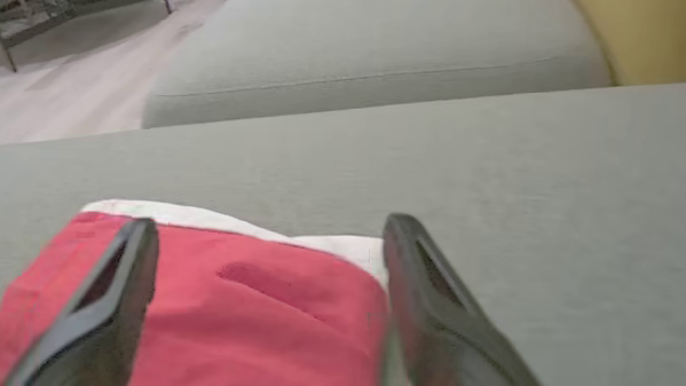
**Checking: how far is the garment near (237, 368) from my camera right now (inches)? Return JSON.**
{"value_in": 7.9}

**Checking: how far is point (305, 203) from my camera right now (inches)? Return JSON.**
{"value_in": 13.7}

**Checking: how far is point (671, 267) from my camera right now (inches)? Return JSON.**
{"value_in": 10.7}

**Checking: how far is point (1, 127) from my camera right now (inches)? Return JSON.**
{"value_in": 62.7}

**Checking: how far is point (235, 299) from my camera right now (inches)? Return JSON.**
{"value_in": 8.3}

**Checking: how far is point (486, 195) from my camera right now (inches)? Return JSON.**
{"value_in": 13.0}

